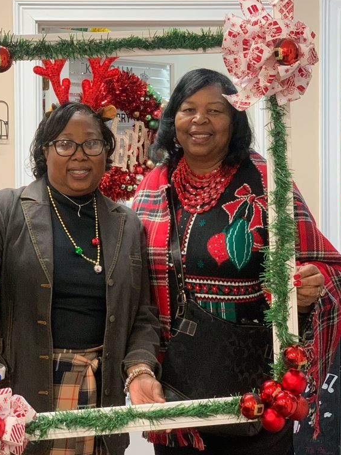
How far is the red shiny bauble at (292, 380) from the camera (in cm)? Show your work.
Opposite edges: (294, 369), (295, 395)
Actual span ≈ 5.5 cm
Span in pixels = √((295 − 294)² + (395 − 369)²) = 26 px
Focal length ≈ 570 px
Distance from the camera = focal length × actual span ÷ span in pixels = 570 × 5.5 ÷ 26 = 120.6 cm
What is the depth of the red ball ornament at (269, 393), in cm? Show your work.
Opposite edges: (278, 382), (263, 403)
Actual span ≈ 5.3 cm
Span in pixels = √((278 − 263)² + (403 − 382)²) = 26 px
Distance from the camera = focal length × actual span ÷ span in pixels = 570 × 5.3 ÷ 26 = 116.2 cm
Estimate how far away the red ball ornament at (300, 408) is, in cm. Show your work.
Opposite edges: (303, 396), (296, 421)
Actual span ≈ 5.4 cm
Span in pixels = √((303 − 296)² + (421 − 396)²) = 26 px
Distance from the camera = focal length × actual span ÷ span in pixels = 570 × 5.4 ÷ 26 = 118.4 cm
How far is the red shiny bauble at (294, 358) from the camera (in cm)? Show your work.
Opposite edges: (296, 344), (296, 369)
Actual span ≈ 5.2 cm
Span in pixels = 369 − 344 = 25 px
Distance from the camera = focal length × actual span ÷ span in pixels = 570 × 5.2 ÷ 25 = 118.6 cm
